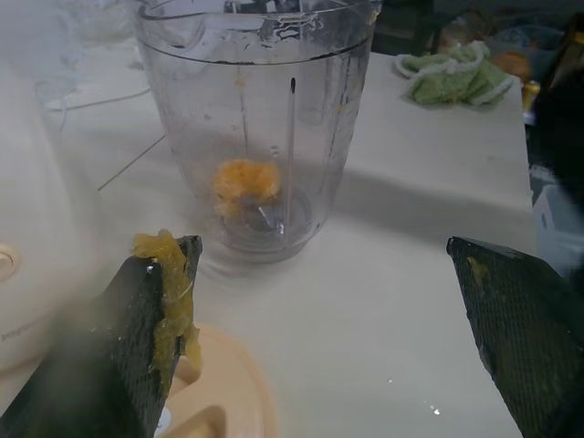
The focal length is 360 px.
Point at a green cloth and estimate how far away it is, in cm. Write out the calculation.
Position in the image: (459, 75)
Endpoints: (450, 50), (459, 101)
Size in pixels = √((459 - 450)² + (101 - 50)²) = 52 px
Physical size ≈ 6.4 cm
Depth = focal length × physical size / size in pixels = 360 × 6.4 / 52 = 44.3 cm
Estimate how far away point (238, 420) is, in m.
0.182
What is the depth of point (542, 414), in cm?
6.3
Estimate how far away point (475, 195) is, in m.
0.339
